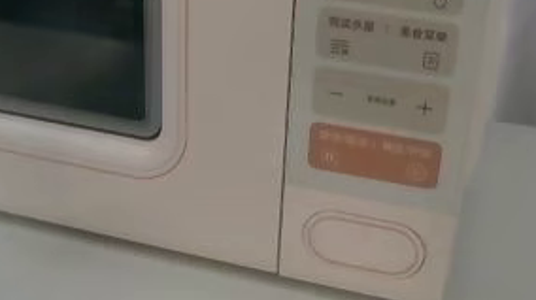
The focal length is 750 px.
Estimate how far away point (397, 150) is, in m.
0.327
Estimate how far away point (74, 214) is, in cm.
39.1
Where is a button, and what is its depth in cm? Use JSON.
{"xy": [372, 244], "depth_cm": 34.8}
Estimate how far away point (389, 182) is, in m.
0.334
